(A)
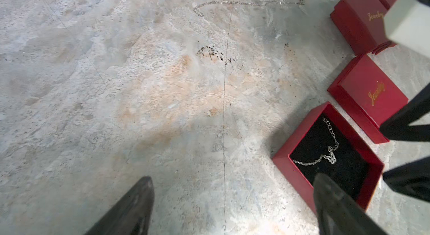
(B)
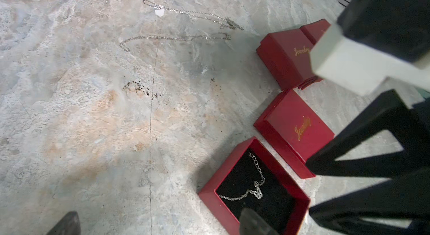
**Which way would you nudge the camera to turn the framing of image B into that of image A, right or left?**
left

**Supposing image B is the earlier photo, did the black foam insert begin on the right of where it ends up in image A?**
no

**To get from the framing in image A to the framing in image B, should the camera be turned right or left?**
right

